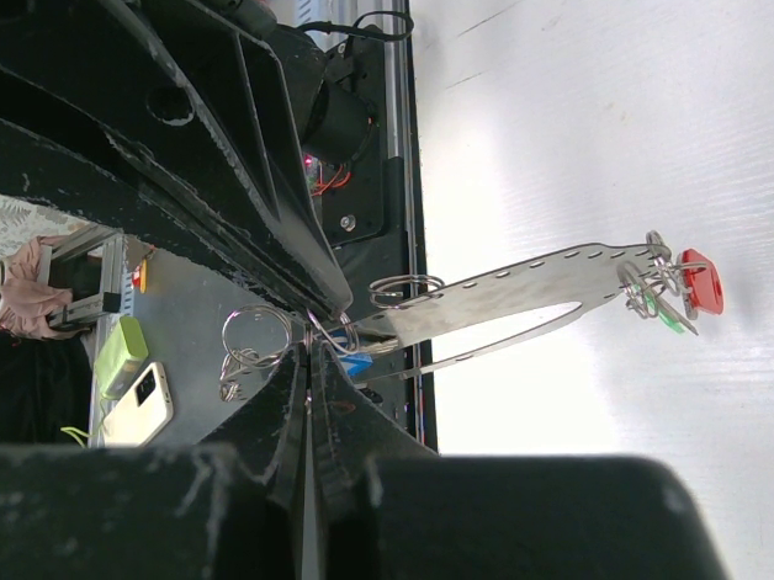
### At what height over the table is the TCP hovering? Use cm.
23.2 cm

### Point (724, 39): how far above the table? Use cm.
0.0 cm

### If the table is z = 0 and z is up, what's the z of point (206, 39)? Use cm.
27.9 cm

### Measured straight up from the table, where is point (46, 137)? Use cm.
31.0 cm

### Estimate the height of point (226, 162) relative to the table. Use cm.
27.6 cm

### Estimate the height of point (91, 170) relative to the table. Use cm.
30.0 cm

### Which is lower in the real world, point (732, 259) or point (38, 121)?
Point (732, 259)

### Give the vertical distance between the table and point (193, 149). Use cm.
28.5 cm

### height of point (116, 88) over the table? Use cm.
30.4 cm

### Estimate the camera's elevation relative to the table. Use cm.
33.7 cm

